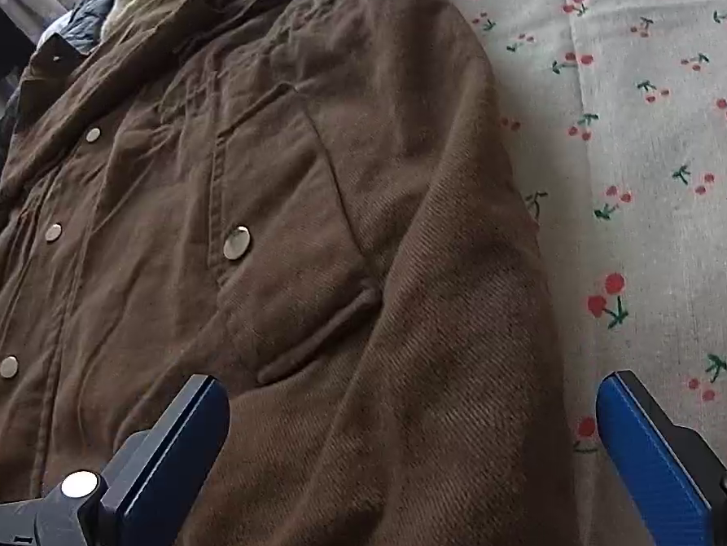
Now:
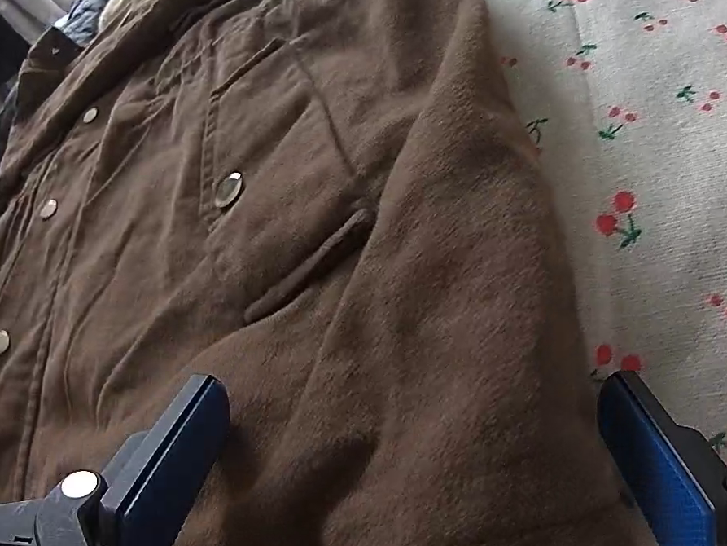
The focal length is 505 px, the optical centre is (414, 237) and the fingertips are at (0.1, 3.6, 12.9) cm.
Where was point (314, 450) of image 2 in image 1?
[329, 518]
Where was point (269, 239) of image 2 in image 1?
[280, 308]
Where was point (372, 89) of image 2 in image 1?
[378, 152]
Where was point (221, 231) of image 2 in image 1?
[233, 290]
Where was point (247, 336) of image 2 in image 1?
[261, 400]
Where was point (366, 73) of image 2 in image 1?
[372, 134]
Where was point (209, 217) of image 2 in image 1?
[218, 268]
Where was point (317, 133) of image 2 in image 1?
[325, 197]
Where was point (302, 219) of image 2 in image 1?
[312, 292]
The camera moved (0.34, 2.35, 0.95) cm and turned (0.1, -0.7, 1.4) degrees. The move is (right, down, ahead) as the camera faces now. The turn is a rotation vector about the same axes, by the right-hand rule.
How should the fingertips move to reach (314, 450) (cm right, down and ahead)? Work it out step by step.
In image 1: (329, 518)
Lens distortion: too large to triangulate
Depth by eye ≈ 9.9 cm
Right of the camera ≈ -2.1 cm
Down from the camera ≈ 4.5 cm
From the fingertips = (right, down, depth) - fingertips = (-2.1, 4.5, 9.9) - (0.1, 3.6, 12.9) = (-2.2, 0.9, -3.0) cm
Between the fingers? maybe
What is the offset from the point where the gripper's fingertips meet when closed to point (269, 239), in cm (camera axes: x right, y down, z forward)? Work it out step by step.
In image 1: (280, 308)
Lens distortion: small
With the camera's turn undone = (280, 308) rotated by (-0.1, 0.7, -1.4) degrees = (288, 312)
Parallax in y = 312 - 239 = 73 px
Pixels from centre = 312 - 237 = 75 px
Depth = (focal length · move down - pixels from centre · move ahead) / parallax = (505 · 2.35 - 75 · 0.95) / 73 = (1186.75 - 71.25) / 73 = 1115.5 / 73 = 15.3 cm
Right of the camera ≈ -4.6 cm
Down from the camera ≈ 0.1 cm
From the fingertips = (right, down, depth) - fingertips = (-4.6, 0.1, 15.3) - (0.1, 3.6, 12.9) = (-4.7, -3.5, 2.4) cm
Between the fingers? no
